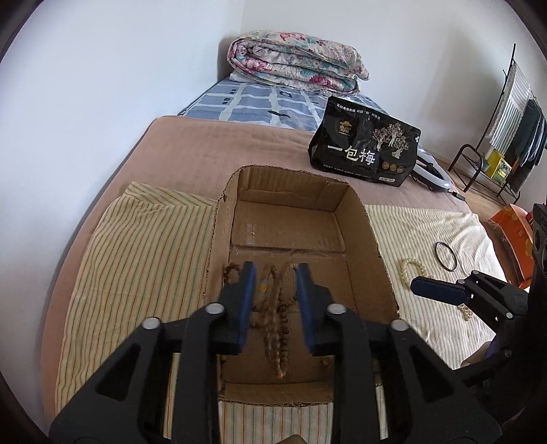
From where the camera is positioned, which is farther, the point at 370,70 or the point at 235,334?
the point at 370,70

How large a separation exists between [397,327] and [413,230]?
35.0 cm

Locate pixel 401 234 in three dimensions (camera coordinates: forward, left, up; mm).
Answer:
(325, -224, -34)

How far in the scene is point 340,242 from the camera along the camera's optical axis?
0.932 feet

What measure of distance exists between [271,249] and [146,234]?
164 millimetres

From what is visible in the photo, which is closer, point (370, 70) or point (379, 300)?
point (379, 300)

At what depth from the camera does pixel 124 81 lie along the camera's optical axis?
0.265m

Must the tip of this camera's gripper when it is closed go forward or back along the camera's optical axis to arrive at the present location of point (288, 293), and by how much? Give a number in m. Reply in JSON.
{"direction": "forward", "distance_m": 0.090}

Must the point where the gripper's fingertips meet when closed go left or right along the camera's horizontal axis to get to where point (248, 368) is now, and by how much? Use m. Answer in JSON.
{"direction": "left", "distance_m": 0.025}

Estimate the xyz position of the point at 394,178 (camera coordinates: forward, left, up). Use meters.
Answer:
(0.416, -0.270, 0.083)

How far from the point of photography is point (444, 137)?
59.21 inches

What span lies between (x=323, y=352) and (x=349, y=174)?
1.314 ft

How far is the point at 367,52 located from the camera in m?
1.092

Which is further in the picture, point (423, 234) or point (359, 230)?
point (423, 234)

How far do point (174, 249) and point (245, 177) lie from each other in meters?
0.132

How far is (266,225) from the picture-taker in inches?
11.07

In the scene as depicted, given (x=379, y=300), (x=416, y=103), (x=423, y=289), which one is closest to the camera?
(x=423, y=289)

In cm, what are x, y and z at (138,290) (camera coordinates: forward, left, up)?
(18.9, 15.2, -8.4)

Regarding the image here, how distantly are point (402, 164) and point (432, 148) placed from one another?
74.96 inches

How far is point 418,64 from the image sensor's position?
1.063m

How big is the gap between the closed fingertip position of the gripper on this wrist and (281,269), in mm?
113

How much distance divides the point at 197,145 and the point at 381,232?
15.32 inches

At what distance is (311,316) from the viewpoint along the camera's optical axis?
74mm

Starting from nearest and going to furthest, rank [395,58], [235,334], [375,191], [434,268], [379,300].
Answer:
[235,334] < [379,300] < [434,268] < [375,191] < [395,58]

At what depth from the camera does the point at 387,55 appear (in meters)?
1.077

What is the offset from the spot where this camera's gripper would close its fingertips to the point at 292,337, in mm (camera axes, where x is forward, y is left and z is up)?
(57, -18, -89)

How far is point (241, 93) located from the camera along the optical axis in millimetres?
766
